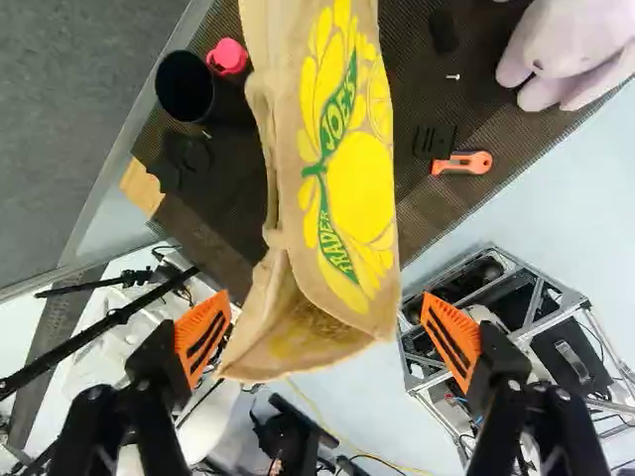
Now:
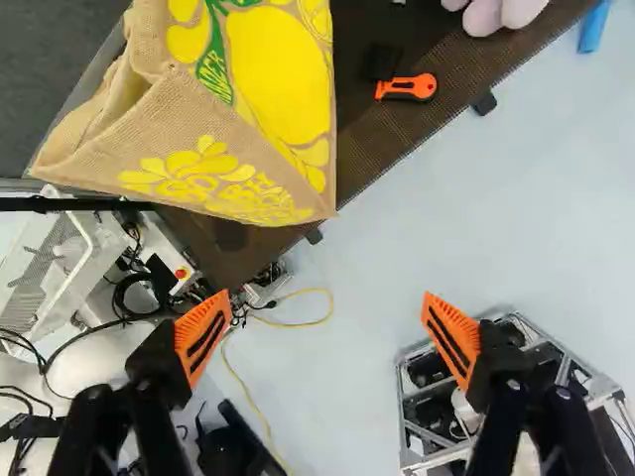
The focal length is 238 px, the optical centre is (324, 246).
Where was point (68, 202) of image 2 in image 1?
[139, 302]
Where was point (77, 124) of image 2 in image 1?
[247, 331]
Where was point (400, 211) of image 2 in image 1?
hidden
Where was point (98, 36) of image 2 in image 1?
[115, 123]
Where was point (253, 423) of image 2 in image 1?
[302, 407]
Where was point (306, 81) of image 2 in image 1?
[377, 184]
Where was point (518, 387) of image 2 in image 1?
on the gripper
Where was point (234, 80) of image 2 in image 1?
[334, 223]
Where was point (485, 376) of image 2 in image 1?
on the gripper
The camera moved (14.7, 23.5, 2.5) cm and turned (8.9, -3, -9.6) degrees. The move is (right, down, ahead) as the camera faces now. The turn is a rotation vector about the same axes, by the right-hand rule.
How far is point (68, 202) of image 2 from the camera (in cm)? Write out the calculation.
Match in image 1: (139, 302)
Lens distortion: small
Without the rotation = (139, 302) rotated by (-8.9, 3, 9.6) degrees = (142, 308)
Disparity in y = 308 − 202 = 106 px
Pixels from centre = 308 − 246 = 62 px
Depth = (focal length × move down − pixels from centre × move ahead) / disparity = (238 × 23.5 − 62 × 2.5) / 106 = (5593 − 155) / 106 = 5438 / 106 = 51.3 cm
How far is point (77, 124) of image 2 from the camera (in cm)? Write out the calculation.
Match in image 1: (247, 331)
Lens distortion: small
Without the rotation = (247, 331) rotated by (-8.9, 3, 9.6) degrees = (239, 359)
Disparity in y = 359 − 124 = 235 px
Pixels from centre = 359 − 246 = 113 px
Depth = (focal length × move down − pixels from centre × move ahead) / disparity = (238 × 23.5 − 113 × 2.5) / 235 = (5593 − 282.5) / 235 = 5310.5 / 235 = 22.6 cm
